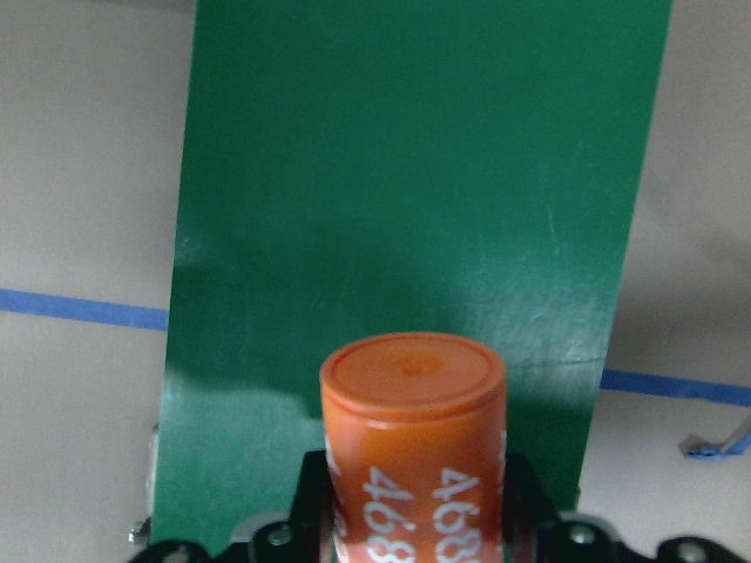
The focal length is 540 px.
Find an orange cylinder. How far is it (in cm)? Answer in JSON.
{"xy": [415, 399], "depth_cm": 12.5}
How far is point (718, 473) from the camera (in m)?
0.278
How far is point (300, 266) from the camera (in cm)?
17.8
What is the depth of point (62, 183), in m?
0.241
